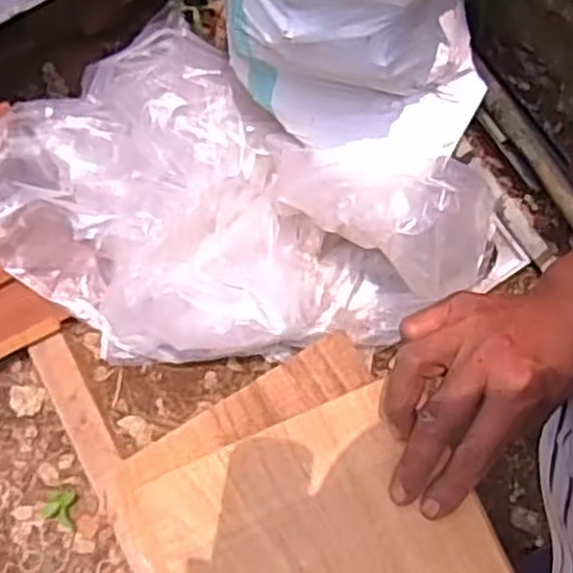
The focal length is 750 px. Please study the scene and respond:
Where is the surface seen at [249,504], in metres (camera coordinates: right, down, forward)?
(-0.020, 0.129, 0.449)

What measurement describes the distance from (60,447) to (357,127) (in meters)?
0.797

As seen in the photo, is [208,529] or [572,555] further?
[572,555]

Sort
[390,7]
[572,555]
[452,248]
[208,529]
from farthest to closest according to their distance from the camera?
[452,248] → [390,7] → [572,555] → [208,529]

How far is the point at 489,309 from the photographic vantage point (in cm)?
40.5

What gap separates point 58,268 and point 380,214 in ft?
1.993

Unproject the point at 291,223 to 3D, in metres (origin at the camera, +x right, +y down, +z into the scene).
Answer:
(0.016, -0.118, 1.449)

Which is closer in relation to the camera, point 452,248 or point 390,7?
point 390,7

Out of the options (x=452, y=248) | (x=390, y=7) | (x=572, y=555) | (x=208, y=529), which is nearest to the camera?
(x=208, y=529)

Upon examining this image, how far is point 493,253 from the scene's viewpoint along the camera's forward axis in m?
1.404

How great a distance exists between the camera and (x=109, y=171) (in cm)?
142.4

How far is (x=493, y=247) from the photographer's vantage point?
1.404 metres

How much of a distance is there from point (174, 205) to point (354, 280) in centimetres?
34.4

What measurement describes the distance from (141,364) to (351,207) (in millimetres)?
509

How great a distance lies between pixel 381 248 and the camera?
51.17 inches

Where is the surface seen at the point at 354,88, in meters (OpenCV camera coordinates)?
(0.117, -0.324, 1.244)

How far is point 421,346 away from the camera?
1.281 feet

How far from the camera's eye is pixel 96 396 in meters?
1.465

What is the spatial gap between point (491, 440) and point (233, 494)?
16.0 centimetres

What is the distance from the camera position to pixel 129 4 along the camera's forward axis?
60.25 inches

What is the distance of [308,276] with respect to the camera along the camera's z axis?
1.426 meters

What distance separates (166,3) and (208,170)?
0.391m
